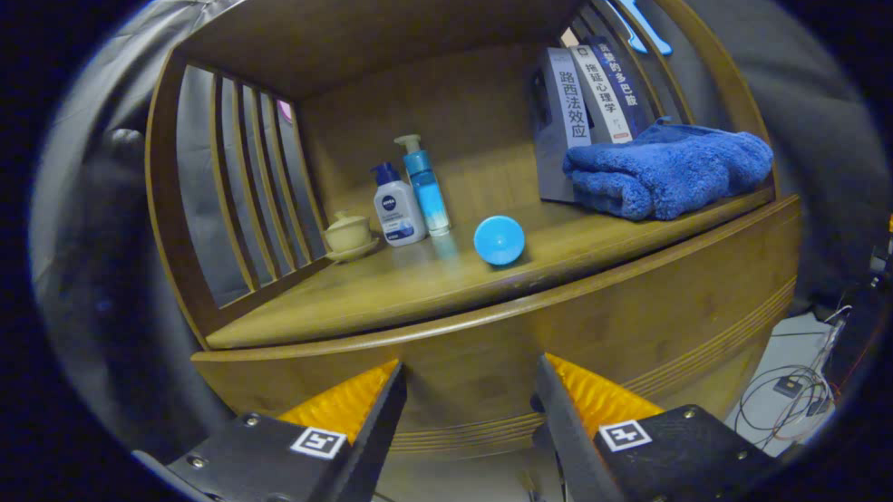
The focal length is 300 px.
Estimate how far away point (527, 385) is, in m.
0.151
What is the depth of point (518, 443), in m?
0.157
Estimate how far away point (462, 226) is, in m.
0.450
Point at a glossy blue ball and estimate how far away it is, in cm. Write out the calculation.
Position in the image: (499, 240)
Opposite edges: (476, 249), (523, 233)
Size in pixels = sqrt((523 - 476)**2 + (249 - 233)**2) = 50 px
Physical size ~ 3.1 cm
Distance = focal length * physical size / size in pixels = 300 * 3.1 / 50 = 18.6 cm
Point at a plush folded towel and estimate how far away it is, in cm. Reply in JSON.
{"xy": [668, 168], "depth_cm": 16.6}
